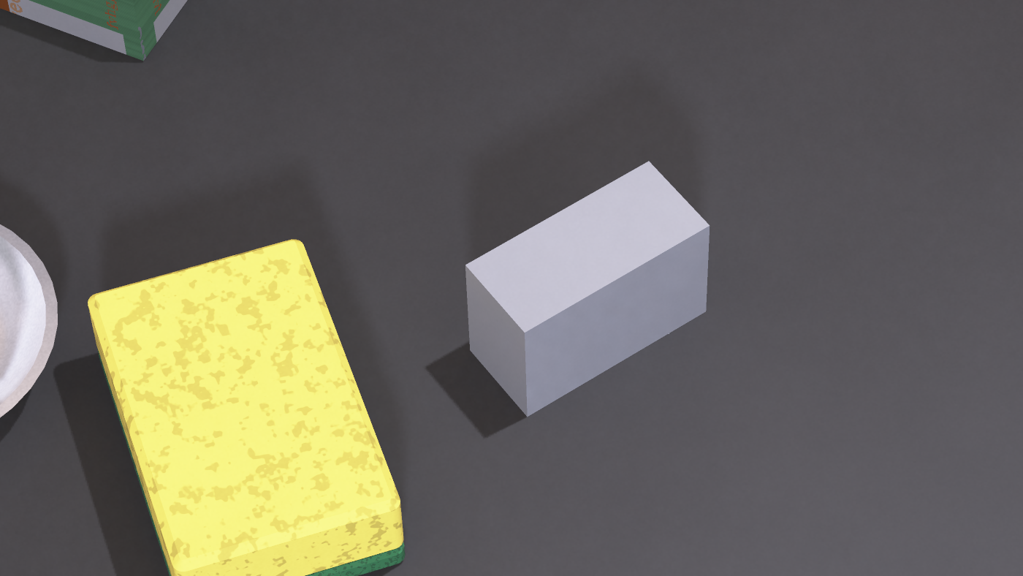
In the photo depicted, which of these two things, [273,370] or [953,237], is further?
[953,237]

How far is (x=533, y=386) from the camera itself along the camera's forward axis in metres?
0.81

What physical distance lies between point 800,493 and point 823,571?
0.076 ft

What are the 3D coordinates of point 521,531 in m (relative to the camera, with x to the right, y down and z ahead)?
(0.002, 0.060, 0.799)

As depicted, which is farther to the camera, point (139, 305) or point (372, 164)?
point (372, 164)

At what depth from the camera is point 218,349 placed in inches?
31.54

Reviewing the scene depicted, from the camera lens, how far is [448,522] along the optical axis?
2.629 ft

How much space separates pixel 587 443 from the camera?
2.672 feet

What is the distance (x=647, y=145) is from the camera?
87.2 centimetres

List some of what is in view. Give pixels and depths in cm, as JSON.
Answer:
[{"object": "block", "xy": [587, 287], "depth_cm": 79.9}]

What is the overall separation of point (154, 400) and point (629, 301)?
0.394 ft

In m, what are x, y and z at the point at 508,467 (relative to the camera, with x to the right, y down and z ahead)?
(-0.001, 0.045, 0.811)

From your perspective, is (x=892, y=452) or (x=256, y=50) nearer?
(x=892, y=452)

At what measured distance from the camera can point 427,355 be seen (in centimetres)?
83.2

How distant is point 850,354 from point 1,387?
215 millimetres

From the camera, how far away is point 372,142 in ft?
2.87

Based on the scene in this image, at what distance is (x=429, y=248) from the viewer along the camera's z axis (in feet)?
2.80

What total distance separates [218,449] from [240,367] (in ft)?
0.08
